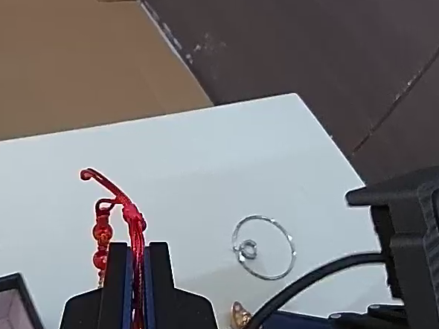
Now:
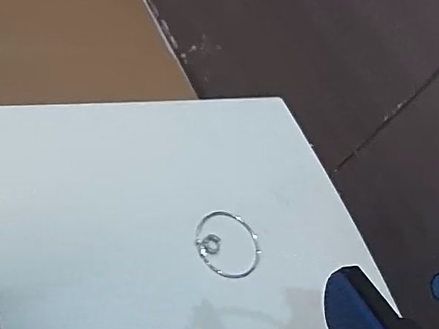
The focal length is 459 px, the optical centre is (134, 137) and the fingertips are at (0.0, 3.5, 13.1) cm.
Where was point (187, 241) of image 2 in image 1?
[225, 249]
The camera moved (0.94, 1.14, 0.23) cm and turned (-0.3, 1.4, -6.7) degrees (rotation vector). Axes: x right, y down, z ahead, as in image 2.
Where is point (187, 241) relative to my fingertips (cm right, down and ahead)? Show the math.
Match in image 1: (225, 249)
Lens distortion: too large to triangulate
Depth ≈ 30.1 cm
Right of the camera = (x - centre x) · depth / focal length = (187 - 134) · 30.1 / 459 = 3.5 cm
Down from the camera = (y - centre y) · depth / focal length = (241 - 137) · 30.1 / 459 = 6.8 cm
From the fingertips = (right, down, depth) - fingertips = (3.5, 6.8, 30.1) - (0.0, 3.5, 13.1) = (3.5, 3.3, 17.0) cm
Is that point where the fingertips would close? no
